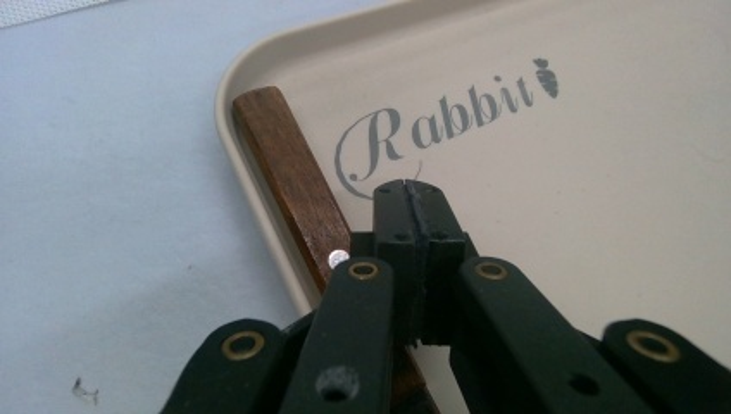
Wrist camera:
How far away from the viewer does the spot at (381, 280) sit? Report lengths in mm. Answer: The z-distance from the camera to the spot at (381, 280) is 70 mm.
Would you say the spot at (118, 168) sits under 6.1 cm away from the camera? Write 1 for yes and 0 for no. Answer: 0
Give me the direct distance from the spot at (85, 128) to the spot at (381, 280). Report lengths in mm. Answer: The segment joining the spot at (85, 128) and the spot at (381, 280) has a length of 117 mm.
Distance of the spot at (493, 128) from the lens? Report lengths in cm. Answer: From the lens, the spot at (493, 128) is about 13.8 cm away.
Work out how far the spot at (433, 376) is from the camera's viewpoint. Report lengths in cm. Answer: Relative to the camera, the spot at (433, 376) sits at a depth of 9.6 cm.
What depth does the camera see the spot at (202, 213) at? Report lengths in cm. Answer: The distance from the camera to the spot at (202, 213) is 11.5 cm.
